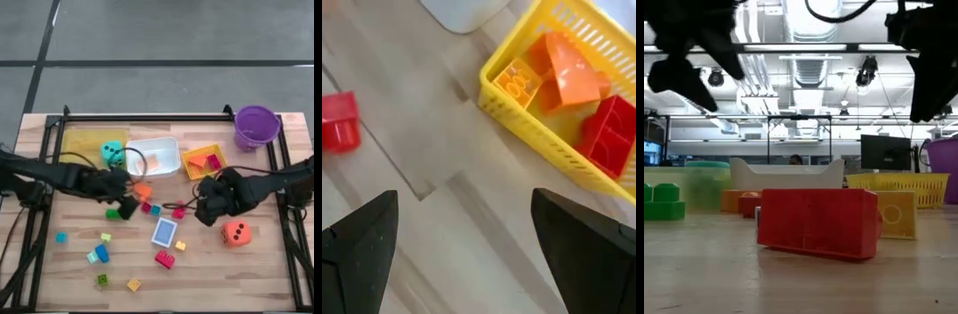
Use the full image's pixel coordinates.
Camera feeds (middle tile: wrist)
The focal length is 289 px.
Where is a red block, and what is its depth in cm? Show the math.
Location: (612, 132)
Edge pixels: (582, 123), (633, 144)
Size in pixels = sqrt((633 - 582)**2 + (144 - 123)**2) = 55 px
Physical size ~ 4.3 cm
Distance from the camera = focal length * physical size / size in pixels = 289 * 4.3 / 55 = 22.6 cm
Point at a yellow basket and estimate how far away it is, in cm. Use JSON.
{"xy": [565, 163], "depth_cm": 22.8}
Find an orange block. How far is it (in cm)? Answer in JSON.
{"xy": [517, 85], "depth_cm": 22.8}
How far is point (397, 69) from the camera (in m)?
0.24
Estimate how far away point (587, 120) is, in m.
0.25
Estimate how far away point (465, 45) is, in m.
0.25
